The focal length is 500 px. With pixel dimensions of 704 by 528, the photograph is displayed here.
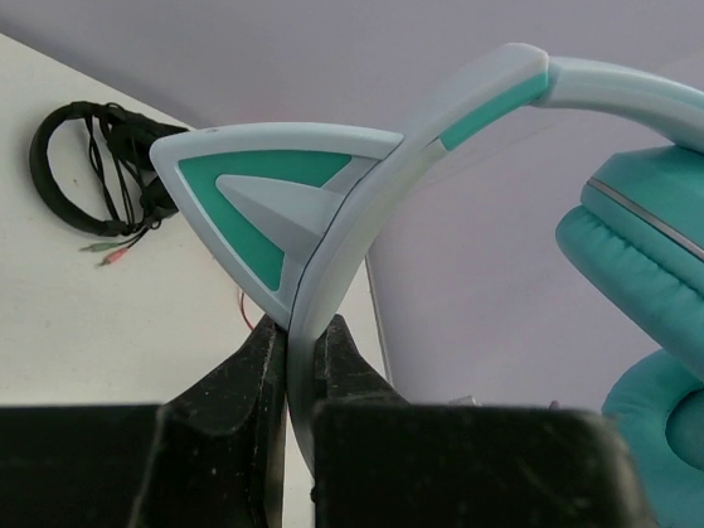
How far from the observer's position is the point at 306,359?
0.124 m

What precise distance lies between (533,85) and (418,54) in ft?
2.230

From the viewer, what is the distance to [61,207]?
525mm

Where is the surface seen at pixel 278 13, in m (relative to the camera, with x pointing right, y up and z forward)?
(-0.092, 0.314, 0.614)

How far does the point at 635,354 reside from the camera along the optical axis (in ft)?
2.541

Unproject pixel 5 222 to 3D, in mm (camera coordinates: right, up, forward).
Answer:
(-361, 43, 492)

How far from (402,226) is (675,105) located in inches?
38.72

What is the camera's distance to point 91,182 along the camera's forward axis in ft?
1.927

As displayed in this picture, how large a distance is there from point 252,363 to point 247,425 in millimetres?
34

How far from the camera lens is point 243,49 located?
657 mm

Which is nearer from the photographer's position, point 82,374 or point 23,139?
point 82,374

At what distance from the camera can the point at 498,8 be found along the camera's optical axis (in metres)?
0.666

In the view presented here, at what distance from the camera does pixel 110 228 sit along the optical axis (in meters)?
0.553

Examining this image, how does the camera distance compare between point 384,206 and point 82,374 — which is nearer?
point 384,206

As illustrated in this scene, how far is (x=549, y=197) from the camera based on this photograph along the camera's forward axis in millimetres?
905

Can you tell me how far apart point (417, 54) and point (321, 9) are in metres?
0.166
